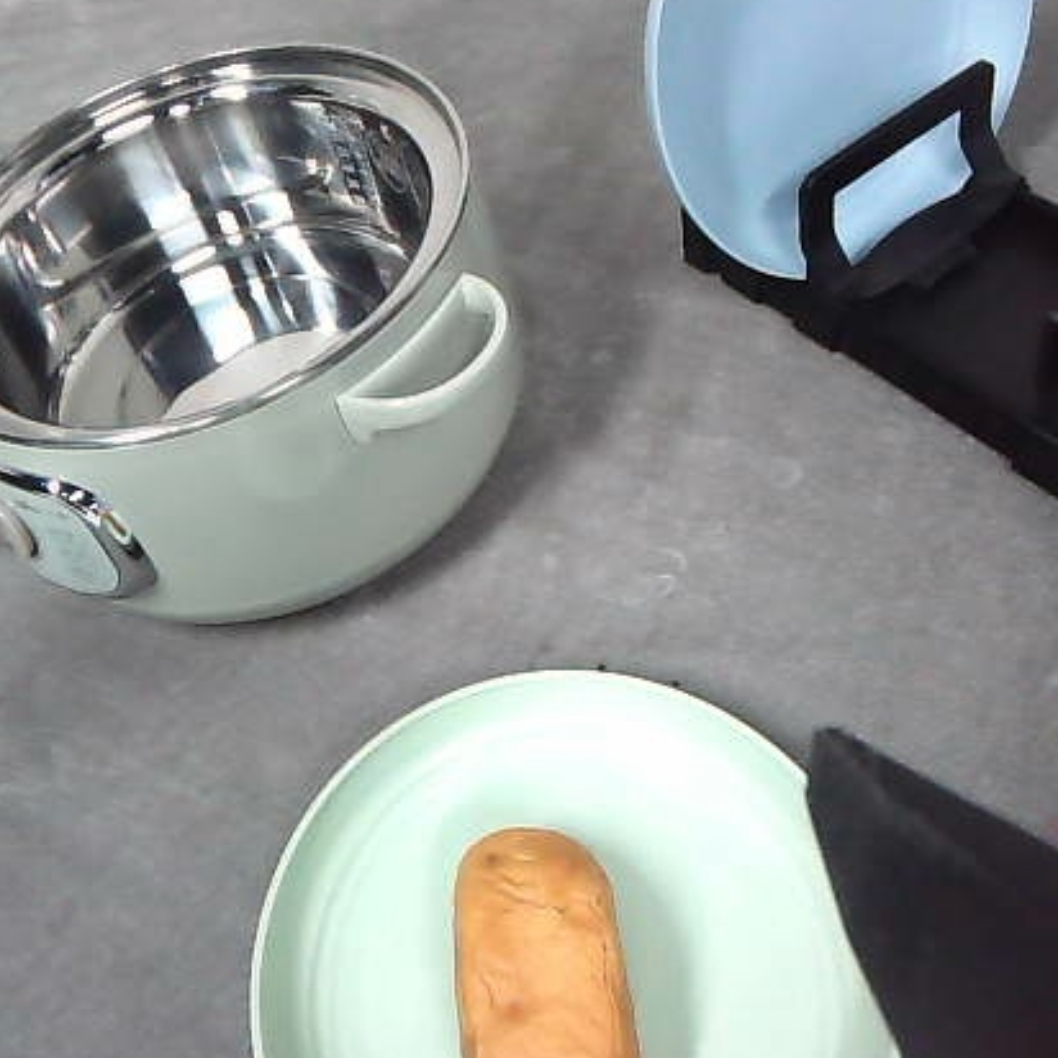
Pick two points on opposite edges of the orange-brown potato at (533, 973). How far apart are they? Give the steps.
Real span ≈ 4.8 cm
Endpoints: (458, 980), (621, 965)
Span in pixels = √((621 - 458)² + (980 - 965)²) = 164 px
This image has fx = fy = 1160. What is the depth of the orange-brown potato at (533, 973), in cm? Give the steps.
Distance from the camera = focal length × real span / span in pixels = 1160 × 4.8 / 164 = 34.0 cm
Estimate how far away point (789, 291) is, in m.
0.518
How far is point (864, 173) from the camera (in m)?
0.486
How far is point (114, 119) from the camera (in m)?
0.516
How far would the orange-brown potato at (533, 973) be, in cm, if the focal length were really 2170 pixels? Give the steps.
Distance from the camera = focal length × real span / span in pixels = 2170 × 4.8 / 164 = 63.5 cm
